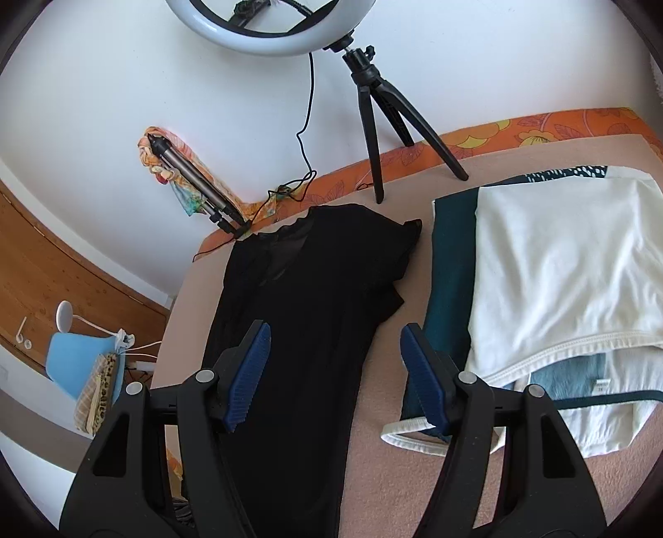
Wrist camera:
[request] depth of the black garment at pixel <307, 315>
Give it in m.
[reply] Maybe 0.305m.
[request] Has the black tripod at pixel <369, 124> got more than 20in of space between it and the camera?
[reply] No.
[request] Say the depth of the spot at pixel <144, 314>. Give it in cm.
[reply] That's 143.3cm.
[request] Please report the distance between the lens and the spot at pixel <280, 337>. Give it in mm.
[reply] The spot at pixel <280, 337> sits about 313mm away.
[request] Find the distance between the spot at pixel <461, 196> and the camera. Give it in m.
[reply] It's about 0.212m away.
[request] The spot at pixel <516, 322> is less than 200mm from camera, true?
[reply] Yes.
